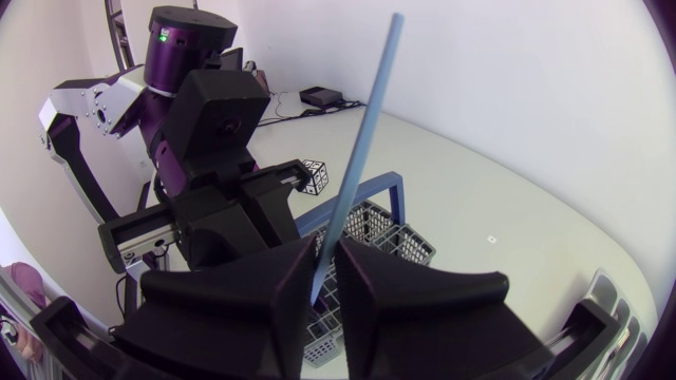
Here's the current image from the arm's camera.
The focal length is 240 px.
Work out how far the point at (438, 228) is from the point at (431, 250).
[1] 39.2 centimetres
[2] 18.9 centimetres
2

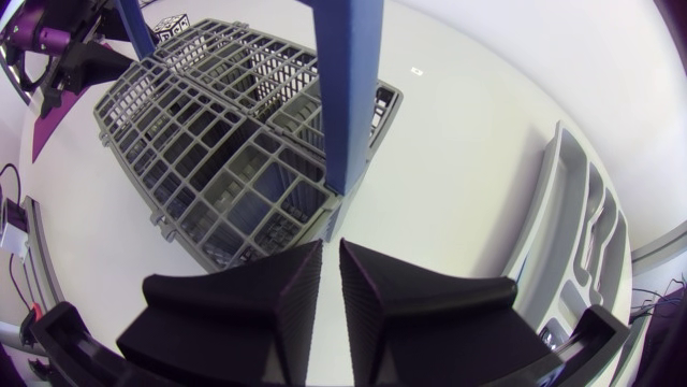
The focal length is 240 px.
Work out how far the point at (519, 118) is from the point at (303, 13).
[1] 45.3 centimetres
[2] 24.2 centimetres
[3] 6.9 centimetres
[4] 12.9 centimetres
1

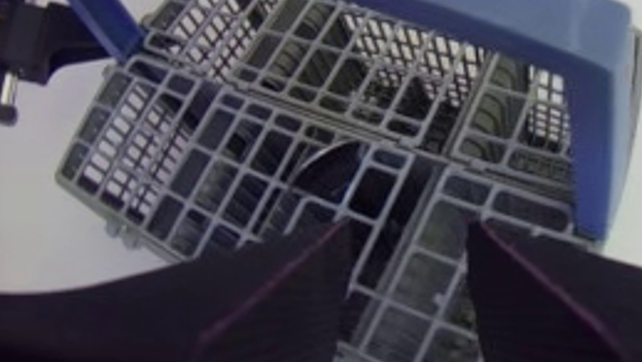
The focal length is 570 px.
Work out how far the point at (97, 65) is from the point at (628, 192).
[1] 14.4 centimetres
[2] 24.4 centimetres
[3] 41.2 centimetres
3

